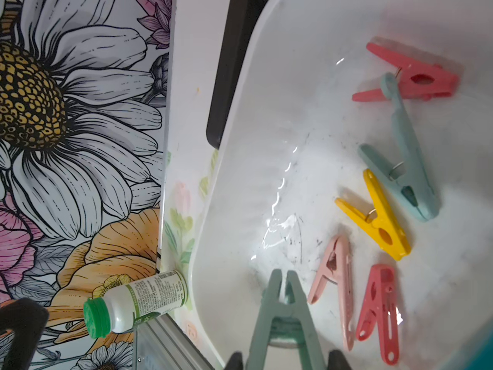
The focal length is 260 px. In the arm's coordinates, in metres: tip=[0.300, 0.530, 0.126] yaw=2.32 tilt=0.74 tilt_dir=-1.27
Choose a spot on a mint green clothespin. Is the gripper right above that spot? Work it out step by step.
Mint green clothespin: pixel (284, 332)
Spot straight below the gripper: (383, 274)
Error right in the image ≈ -0.005 m
Error up in the image ≈ 0.006 m (as if seen from straight overhead; perspective puts the point's pixel below the landing spot)
Image right, in the arm's axes = (cos(yaw), sin(yaw)) = (cos(2.32), sin(2.32)) = (-0.681, 0.732)
Image up, in the arm's axes = (-sin(yaw), cos(yaw)) = (-0.732, -0.681)
Move = error right * image right + error up * image up = -0.005 * (-0.681, 0.732) + 0.006 * (-0.732, -0.681) = (-0.001, -0.008) m
Target = tip + move = (0.300, 0.530) + (-0.001, -0.008) = (0.299, 0.522) m
Distance to move = sqrt((-0.001)^2 + (-0.008)^2) = 0.008 m
Lined up (within 0.02 m)? 0.008 < 0.02, so yes
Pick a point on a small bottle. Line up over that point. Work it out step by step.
Small bottle: pixel (138, 300)
Spot straight below the gripper: (383, 274)
Error right in the image ≈ -0.260 m
Error up in the image ≈ -0.079 m
Image right, in the arm's axes = (cos(yaw), sin(yaw)) = (cos(2.32), sin(2.32)) = (-0.681, 0.732)
Image up, in the arm's axes = (-sin(yaw), cos(yaw)) = (-0.732, -0.681)
Move = error right * image right + error up * image up = -0.260 * (-0.681, 0.732) + (-0.079) * (-0.732, -0.681) = (0.235, -0.137) m
Target = tip + move = (0.300, 0.530) + (0.235, -0.137) = (0.535, 0.393) m
Distance to move = sqrt(0.235^2 + (-0.137)^2) = 0.272 m
Lined up before moving (within 0.02 m)? 0.272 >= 0.02, so no
